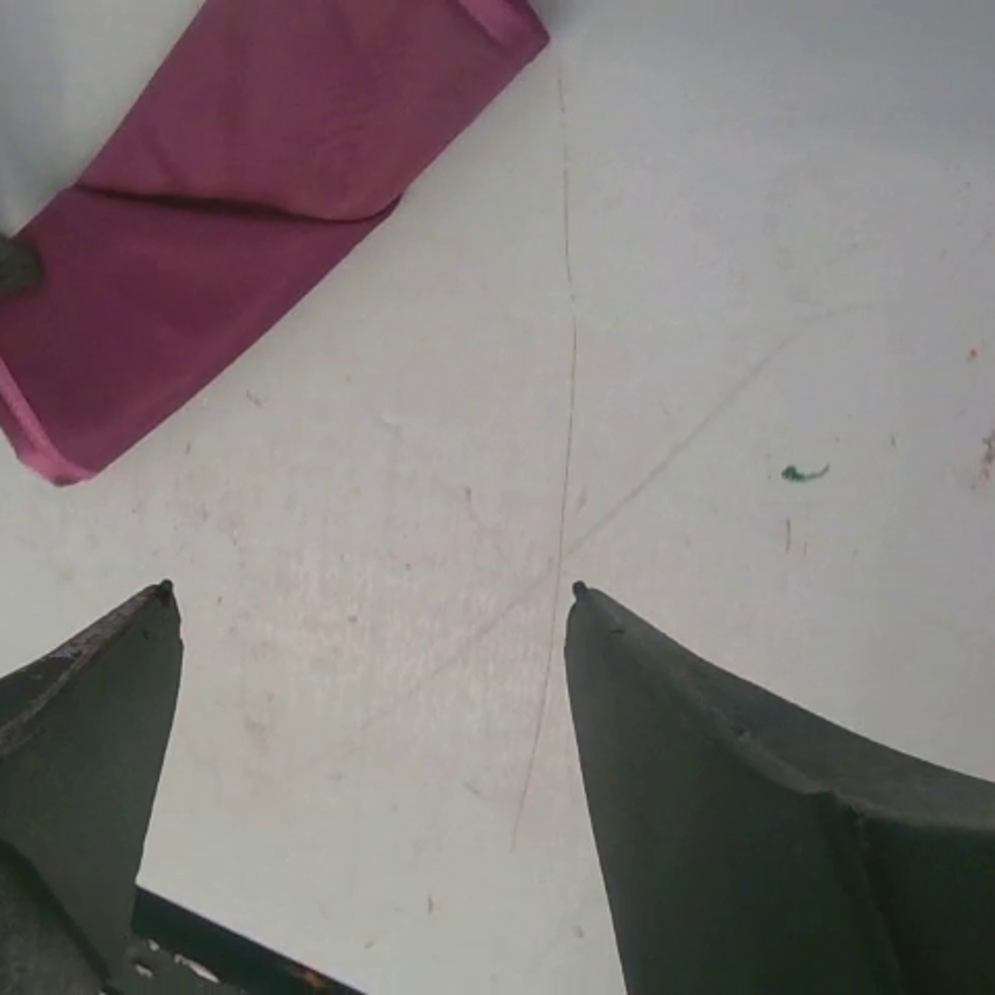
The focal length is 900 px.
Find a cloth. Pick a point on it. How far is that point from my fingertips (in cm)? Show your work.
Where the fingertips would meet: pixel (371, 600), depth: about 14.9 cm
Cloth: pixel (309, 98), depth: about 27.1 cm
Ahead = object depth - fingertip depth = 27.1 - 14.9 = 12.2 cm
Right of the fingertips: about -2.0 cm
Down from the fingertips: about -13.9 cm
Distance = sqrt(ahead^2 + right^2 + down^2) = sqrt(12.2^2 + (-2.0)^2 + (-13.9)^2) = 18.6 cm
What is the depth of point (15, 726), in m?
0.086
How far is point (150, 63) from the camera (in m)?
0.320
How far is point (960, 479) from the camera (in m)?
0.236
